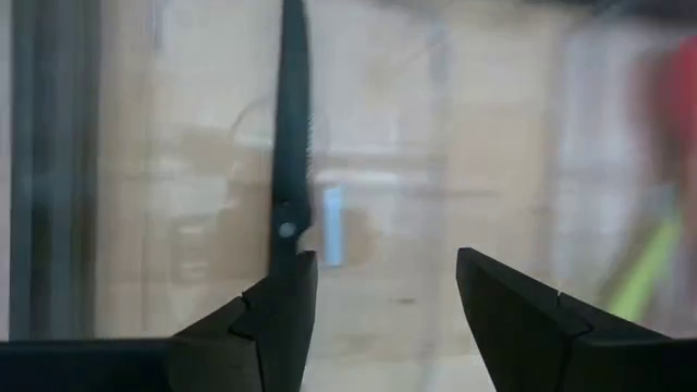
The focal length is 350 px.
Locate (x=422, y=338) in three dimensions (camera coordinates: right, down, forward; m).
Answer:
(0.038, 0.075, 0.190)

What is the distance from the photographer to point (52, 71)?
5.30 inches

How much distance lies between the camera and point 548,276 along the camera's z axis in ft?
0.685

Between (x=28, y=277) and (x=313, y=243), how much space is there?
0.114 metres

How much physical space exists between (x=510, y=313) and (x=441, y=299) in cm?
12.2

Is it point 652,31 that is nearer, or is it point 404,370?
point 404,370

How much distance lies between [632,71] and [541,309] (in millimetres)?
229

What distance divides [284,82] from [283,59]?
11mm

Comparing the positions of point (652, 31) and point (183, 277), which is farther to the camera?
point (652, 31)

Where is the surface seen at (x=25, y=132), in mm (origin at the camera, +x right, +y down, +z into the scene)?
(-124, -26, 133)

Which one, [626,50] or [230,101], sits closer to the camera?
[230,101]

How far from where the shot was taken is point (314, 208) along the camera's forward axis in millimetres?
173

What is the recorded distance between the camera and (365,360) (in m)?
0.183

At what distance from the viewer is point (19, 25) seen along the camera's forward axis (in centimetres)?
13.0

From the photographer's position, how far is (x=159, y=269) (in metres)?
0.158

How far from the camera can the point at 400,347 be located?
187 millimetres

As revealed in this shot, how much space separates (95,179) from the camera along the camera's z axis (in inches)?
5.90

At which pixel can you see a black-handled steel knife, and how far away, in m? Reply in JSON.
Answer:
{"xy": [291, 131], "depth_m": 0.168}
